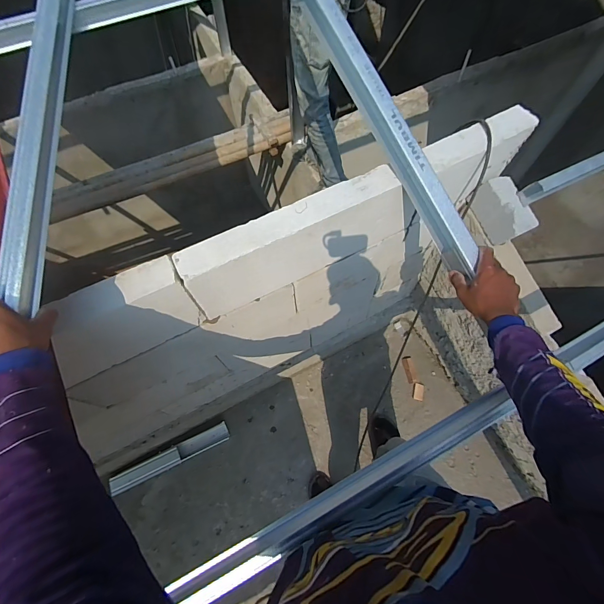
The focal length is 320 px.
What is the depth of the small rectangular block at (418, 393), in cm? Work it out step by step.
Edge pixels: (419, 383), (417, 400)
Real size ≈ 8.5 cm
Size in the image = √((419 − 417)² + (400 − 383)²) = 17 px
Distance from the camera = focal length × real size ÷ size in the image = 320 × 8.5 ÷ 17 = 160.0 cm
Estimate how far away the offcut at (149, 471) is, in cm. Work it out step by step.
Edge pixels: (109, 489), (179, 454)
Real size ≈ 33.1 cm
Size in the image = √((179 − 109)² + (489 − 454)²) = 78 px
Distance from the camera = focal length × real size ÷ size in the image = 320 × 33.1 ÷ 78 = 135.8 cm
